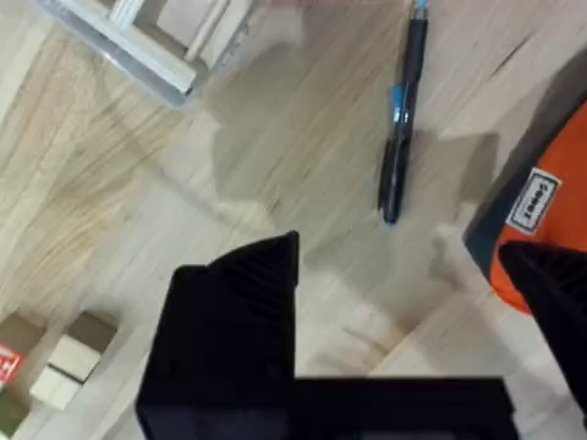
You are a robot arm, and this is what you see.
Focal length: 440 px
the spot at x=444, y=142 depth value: 291 mm
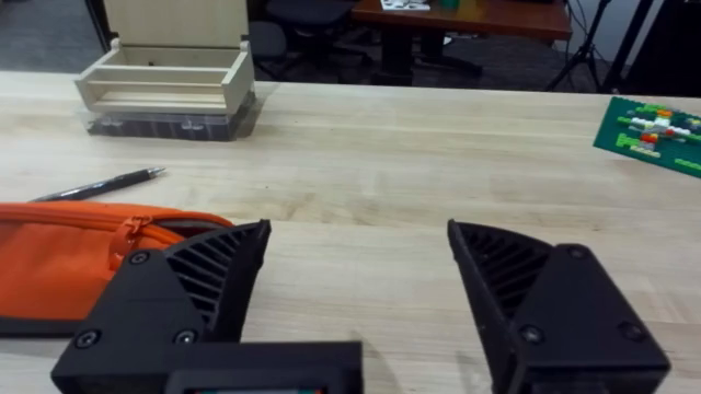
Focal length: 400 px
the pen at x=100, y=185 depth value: 430 mm
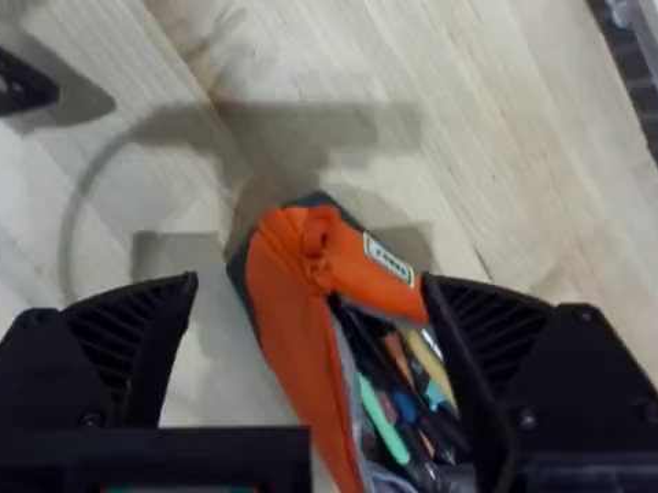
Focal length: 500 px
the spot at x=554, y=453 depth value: 104 mm
